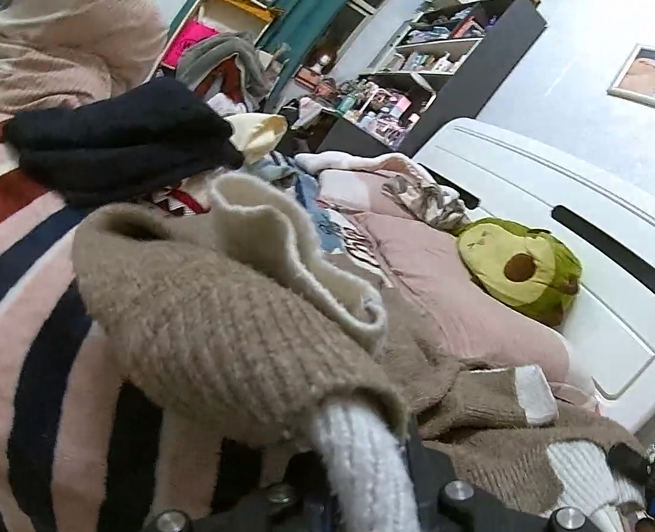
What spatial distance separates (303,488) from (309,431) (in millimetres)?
16

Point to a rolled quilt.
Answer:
(31, 20)

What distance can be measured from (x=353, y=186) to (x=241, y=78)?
4.203 feet

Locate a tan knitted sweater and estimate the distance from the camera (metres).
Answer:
[228, 318], 0.087 metres

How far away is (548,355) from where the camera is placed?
1.770ft

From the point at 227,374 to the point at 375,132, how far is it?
1.885 metres

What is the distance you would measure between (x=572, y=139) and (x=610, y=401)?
1033 millimetres

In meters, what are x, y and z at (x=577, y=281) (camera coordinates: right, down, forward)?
(0.573, 0.015, 0.703)

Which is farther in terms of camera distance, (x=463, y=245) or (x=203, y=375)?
(x=463, y=245)

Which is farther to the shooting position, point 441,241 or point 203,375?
point 441,241

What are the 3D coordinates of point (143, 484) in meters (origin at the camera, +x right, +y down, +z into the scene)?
(-0.106, 0.113, 0.156)

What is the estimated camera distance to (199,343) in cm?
8.2

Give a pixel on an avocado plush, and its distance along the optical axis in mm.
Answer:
[520, 270], 775 mm

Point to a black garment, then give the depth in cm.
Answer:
(121,145), 37.4 cm

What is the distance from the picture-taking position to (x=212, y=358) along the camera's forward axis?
0.266 ft

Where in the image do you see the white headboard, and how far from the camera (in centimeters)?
[610, 235], 76.2 centimeters

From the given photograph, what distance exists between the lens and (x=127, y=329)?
0.274ft

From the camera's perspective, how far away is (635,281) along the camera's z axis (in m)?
0.652

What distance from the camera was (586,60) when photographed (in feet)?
3.830

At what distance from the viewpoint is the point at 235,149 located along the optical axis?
466 millimetres

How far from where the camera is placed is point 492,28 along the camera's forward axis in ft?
4.801

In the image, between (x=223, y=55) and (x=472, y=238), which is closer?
(x=472, y=238)
